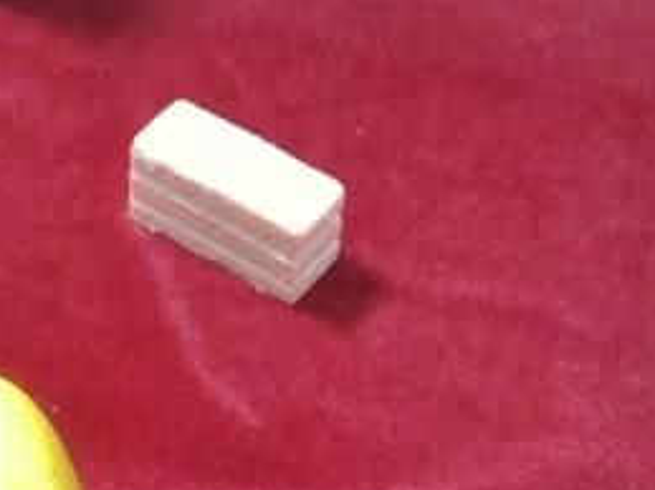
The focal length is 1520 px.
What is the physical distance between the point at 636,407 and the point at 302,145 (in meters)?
0.145

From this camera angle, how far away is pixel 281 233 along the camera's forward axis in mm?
459

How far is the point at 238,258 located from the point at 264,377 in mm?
42

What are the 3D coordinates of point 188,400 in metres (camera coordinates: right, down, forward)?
(-0.041, 0.046, 0.452)

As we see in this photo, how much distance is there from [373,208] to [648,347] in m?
0.099

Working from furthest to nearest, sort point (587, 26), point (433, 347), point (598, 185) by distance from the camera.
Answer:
point (587, 26) → point (598, 185) → point (433, 347)

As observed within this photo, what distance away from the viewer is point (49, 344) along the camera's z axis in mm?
462

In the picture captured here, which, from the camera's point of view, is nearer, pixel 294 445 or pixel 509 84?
pixel 294 445

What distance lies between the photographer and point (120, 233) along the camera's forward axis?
19.46 inches

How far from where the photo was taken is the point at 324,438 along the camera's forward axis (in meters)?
0.447

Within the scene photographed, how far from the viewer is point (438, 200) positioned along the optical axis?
515mm

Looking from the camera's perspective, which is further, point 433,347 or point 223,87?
point 223,87

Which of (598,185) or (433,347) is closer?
(433,347)

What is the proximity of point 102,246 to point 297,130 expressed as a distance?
0.283 ft

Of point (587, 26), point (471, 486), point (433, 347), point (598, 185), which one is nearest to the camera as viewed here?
point (471, 486)

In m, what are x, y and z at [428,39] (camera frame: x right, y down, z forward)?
(0.037, -0.077, 0.571)

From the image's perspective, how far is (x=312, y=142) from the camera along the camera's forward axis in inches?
20.82

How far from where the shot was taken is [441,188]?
20.43 inches

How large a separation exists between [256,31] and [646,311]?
17.9 cm

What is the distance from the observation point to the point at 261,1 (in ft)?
1.900

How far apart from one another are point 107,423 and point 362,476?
0.076 meters

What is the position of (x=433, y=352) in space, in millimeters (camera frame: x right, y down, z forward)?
(33, 33, 472)

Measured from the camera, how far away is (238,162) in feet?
1.549
